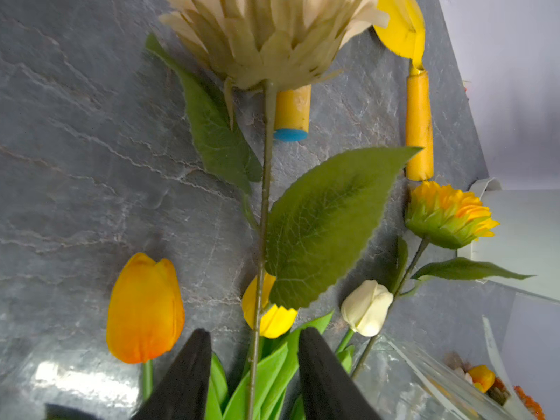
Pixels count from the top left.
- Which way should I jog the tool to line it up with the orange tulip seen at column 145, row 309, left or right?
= left
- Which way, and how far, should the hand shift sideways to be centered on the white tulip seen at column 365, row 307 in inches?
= right by 3.9
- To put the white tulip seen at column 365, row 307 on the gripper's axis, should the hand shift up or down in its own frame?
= down
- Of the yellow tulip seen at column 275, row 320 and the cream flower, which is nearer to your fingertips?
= yellow tulip
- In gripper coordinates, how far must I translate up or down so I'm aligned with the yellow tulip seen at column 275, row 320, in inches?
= down by 1.3
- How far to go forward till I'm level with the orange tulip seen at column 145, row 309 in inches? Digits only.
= 0.5
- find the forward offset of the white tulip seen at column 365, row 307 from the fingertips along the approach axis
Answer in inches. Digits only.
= 3.2
